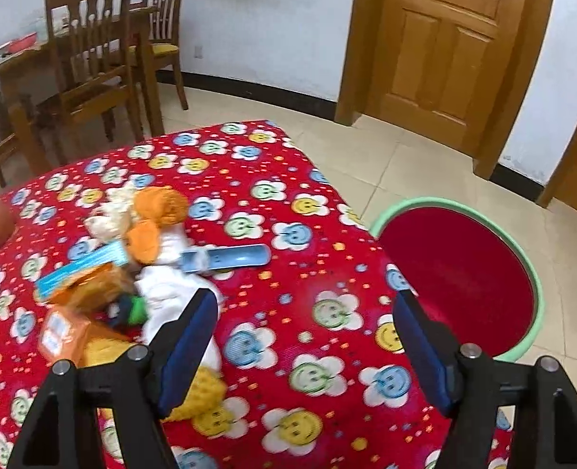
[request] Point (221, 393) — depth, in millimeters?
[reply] 166 millimeters
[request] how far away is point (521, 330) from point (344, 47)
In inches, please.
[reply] 61.1 inches
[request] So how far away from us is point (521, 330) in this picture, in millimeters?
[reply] 247 millimeters
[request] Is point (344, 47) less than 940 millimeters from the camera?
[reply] No
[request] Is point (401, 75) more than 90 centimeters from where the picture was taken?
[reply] Yes
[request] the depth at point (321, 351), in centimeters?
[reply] 20.2 centimeters
